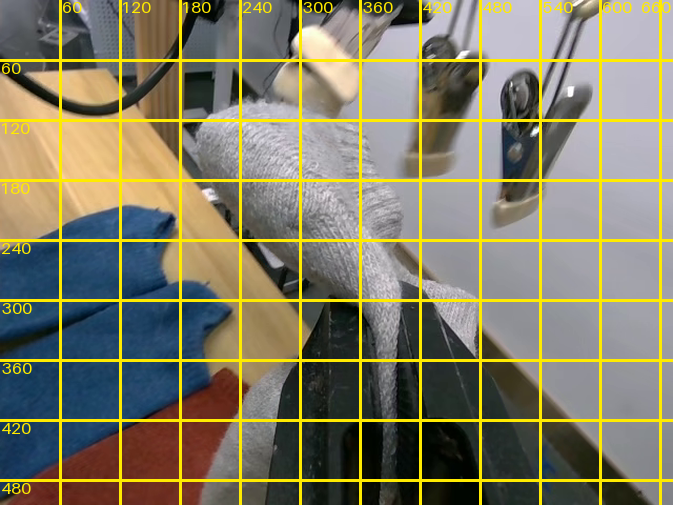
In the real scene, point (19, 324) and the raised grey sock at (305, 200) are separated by 26cm, point to point.
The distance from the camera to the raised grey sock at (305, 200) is 8cm.
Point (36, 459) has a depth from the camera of 21cm.
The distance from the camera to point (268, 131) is 8cm.
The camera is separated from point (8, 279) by 27cm.
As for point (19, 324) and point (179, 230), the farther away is point (179, 230).
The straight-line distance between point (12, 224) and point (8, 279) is 6cm.
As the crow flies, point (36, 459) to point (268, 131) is 23cm.
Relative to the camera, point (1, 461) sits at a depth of 21cm.
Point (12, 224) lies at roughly 31cm from the camera.
